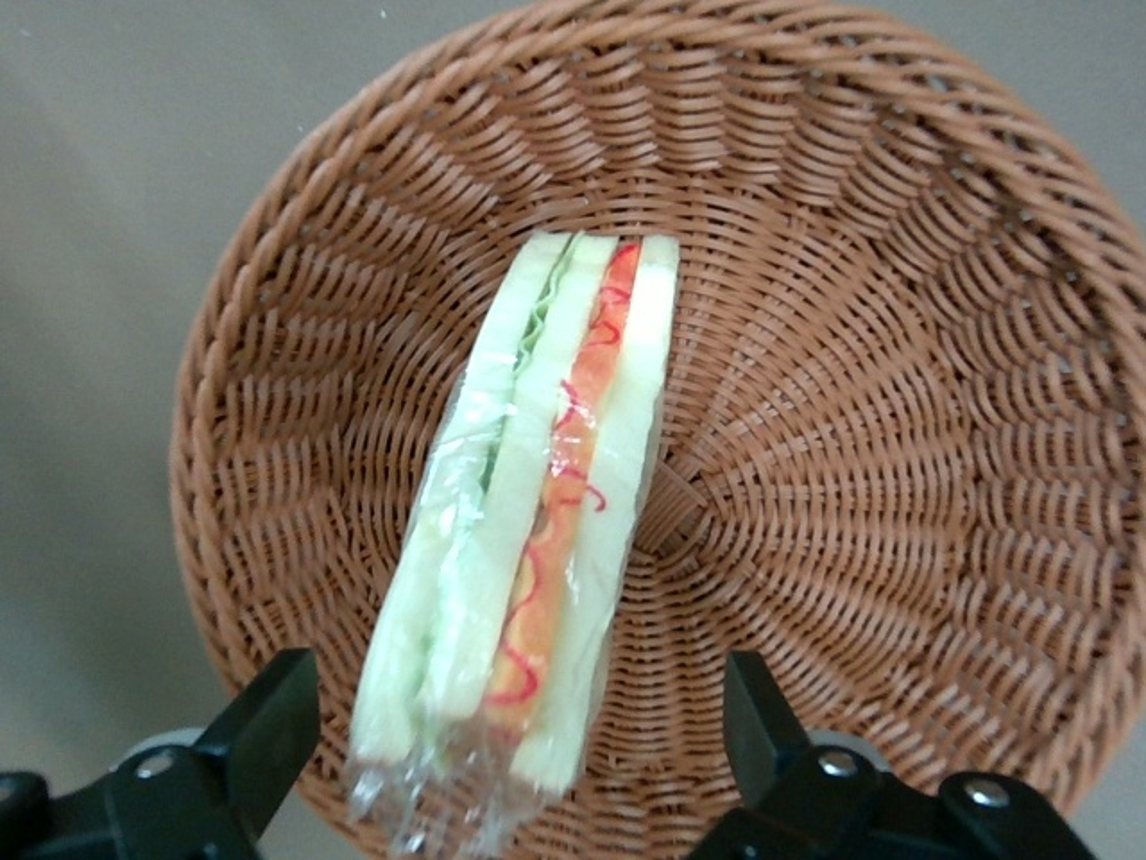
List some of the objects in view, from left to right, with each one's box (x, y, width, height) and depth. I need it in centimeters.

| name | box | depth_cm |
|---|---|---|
| brown wicker basket | [172, 0, 974, 858] | 22.7 |
| wrapped sandwich | [349, 233, 330, 616] | 14.0 |

